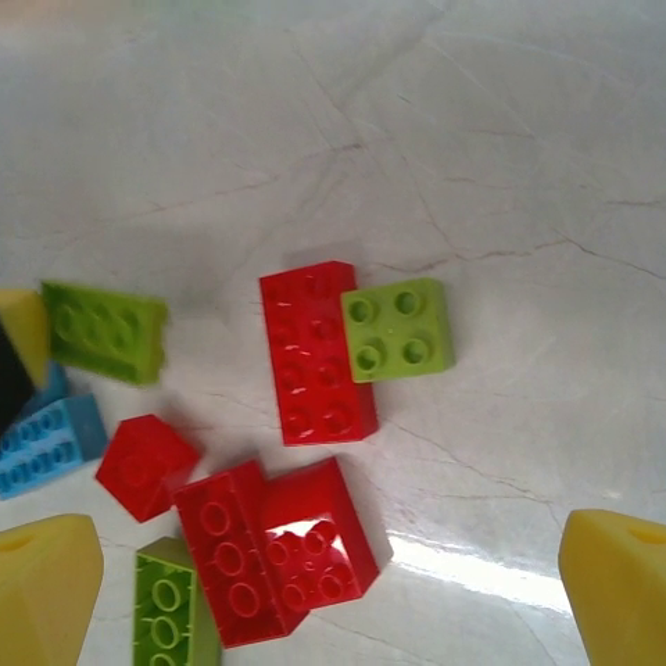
- If this photo were rotated 90 degrees counterclockwise, would the lime square at (x=398, y=329) end up above or below the blue brick at (x=46, y=444)?
- above
- Ranked by vertical place in the image, with rank 1 nearest the top edge, which of the blue brick at (x=46, y=444) or the lime brick at (x=167, y=611) has the lower-numbered rank?
- the blue brick
- Splitting the photo into two halves along a vertical line through the gripper, is the lime brick at (x=167, y=611) missing from the right or left part?
- right
- If the lime brick at (x=167, y=611) tows the lime square at (x=398, y=329) behind it, which way is the pair heading in the image, left or right?
- left
- If the photo were cut vertically halfway between the blue brick at (x=46, y=444) and the long red brick at (x=315, y=354), would the long red brick at (x=315, y=354) be on the left or right piece?
- right
